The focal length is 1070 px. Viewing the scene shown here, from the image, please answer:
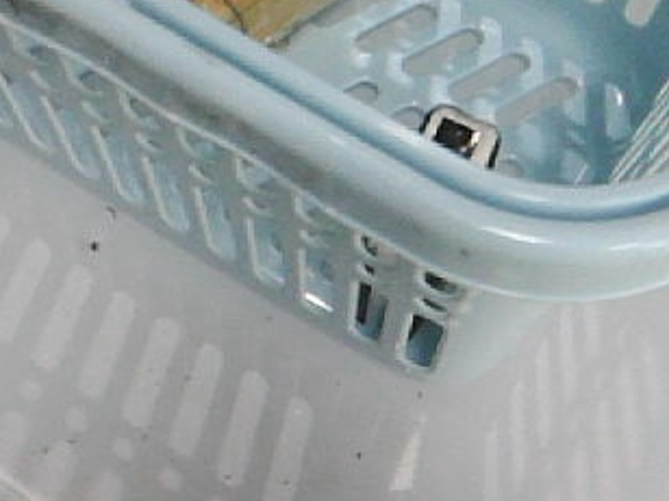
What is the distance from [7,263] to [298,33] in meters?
0.148

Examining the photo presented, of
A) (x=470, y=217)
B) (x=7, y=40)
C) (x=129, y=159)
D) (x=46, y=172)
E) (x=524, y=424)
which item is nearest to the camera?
(x=470, y=217)

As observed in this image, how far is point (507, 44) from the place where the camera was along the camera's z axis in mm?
444

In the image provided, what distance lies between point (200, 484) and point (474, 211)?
199mm

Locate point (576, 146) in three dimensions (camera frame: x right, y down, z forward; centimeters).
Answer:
(9.5, -4.1, 42.4)

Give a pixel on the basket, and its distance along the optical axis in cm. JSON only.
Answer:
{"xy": [300, 142], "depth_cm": 20.8}

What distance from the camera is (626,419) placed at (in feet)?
1.265

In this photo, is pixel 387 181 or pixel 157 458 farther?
pixel 157 458

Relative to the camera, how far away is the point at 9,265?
0.397 metres

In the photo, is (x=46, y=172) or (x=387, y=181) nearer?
(x=387, y=181)

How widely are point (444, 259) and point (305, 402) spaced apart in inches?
7.09

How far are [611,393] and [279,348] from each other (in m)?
0.123

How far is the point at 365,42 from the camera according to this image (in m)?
0.441

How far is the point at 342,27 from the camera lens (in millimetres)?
444

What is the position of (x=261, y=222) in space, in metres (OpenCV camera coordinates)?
(-0.022, -0.009, 0.331)

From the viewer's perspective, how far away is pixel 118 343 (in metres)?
0.386

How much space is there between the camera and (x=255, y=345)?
15.32 inches

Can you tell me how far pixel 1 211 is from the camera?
40.6 cm
